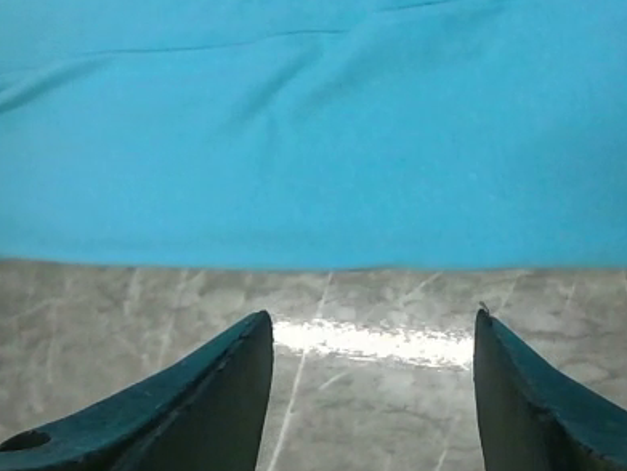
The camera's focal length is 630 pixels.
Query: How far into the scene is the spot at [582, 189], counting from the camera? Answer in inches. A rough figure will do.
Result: 9 in
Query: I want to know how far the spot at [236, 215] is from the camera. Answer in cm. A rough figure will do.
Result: 30 cm
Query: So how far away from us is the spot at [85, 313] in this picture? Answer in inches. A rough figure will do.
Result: 14 in
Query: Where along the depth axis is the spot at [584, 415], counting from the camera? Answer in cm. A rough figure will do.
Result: 8 cm
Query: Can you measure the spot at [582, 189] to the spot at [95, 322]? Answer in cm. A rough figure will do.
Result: 26 cm
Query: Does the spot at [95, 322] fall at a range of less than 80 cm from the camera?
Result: yes
